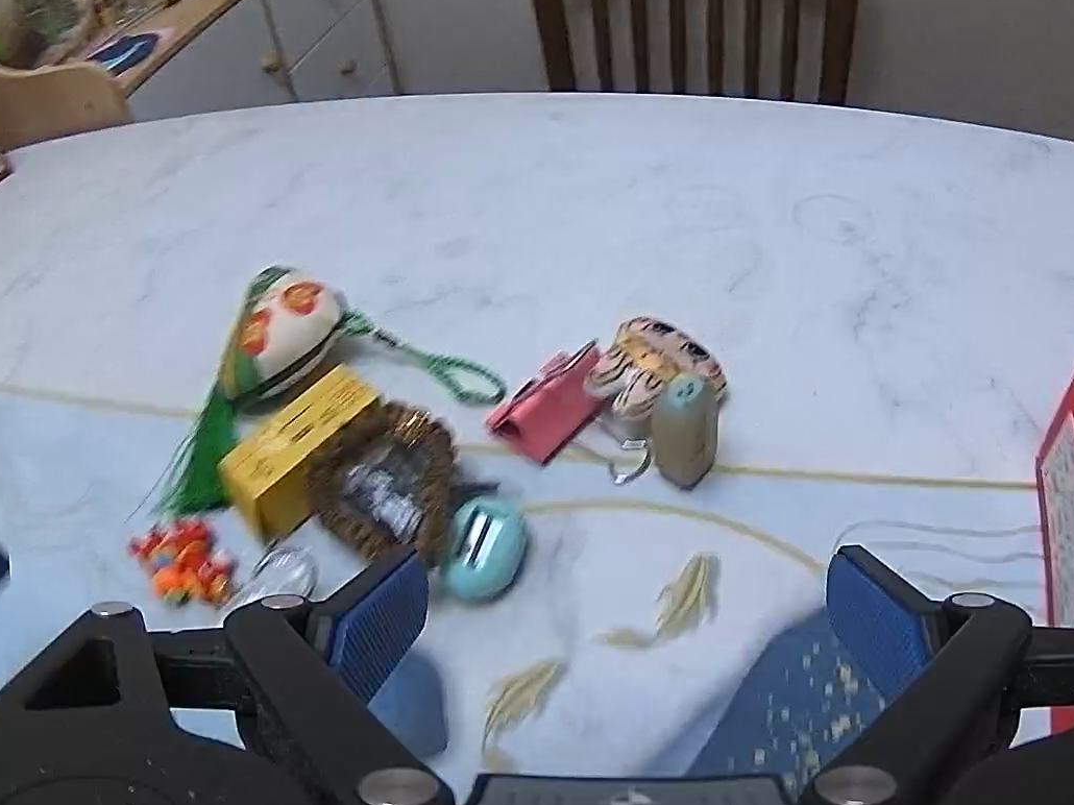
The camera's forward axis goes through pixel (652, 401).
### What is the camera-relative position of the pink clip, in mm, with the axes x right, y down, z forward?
(-32, 12, 315)

